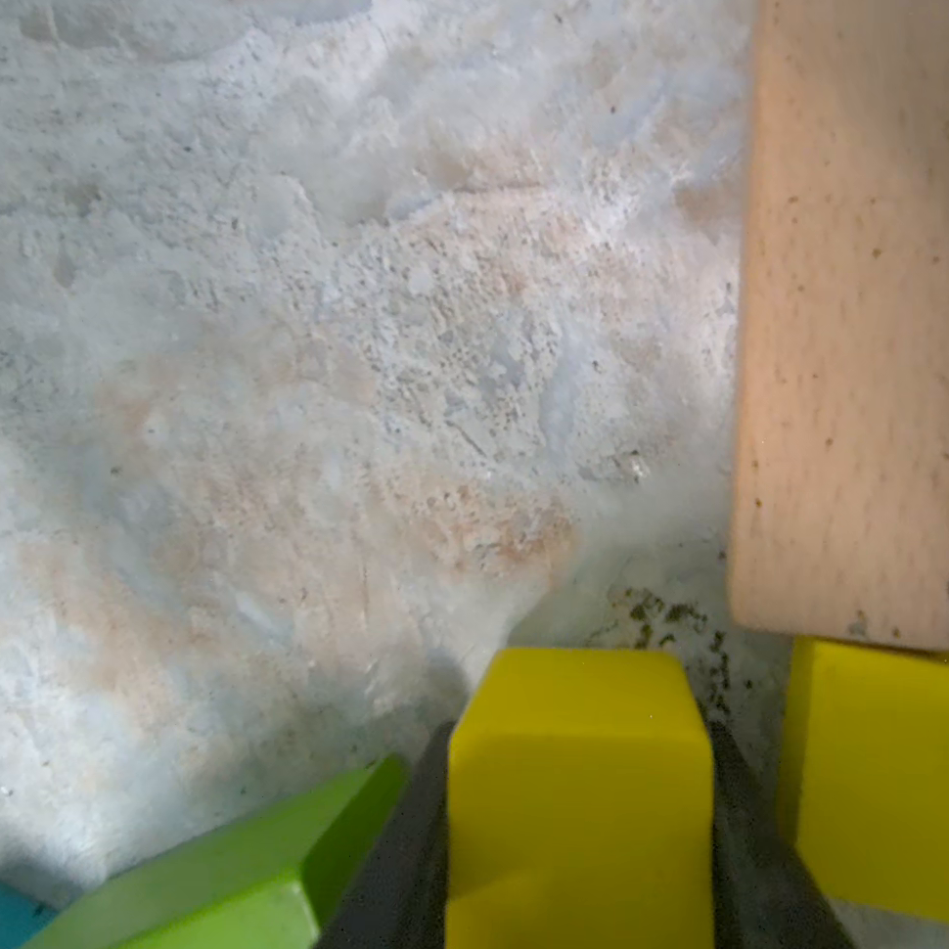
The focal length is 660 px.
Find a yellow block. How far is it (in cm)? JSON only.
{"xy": [582, 784], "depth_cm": 7.3}
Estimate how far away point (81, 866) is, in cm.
11.6
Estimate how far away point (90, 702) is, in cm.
11.8
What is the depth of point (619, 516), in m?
0.11
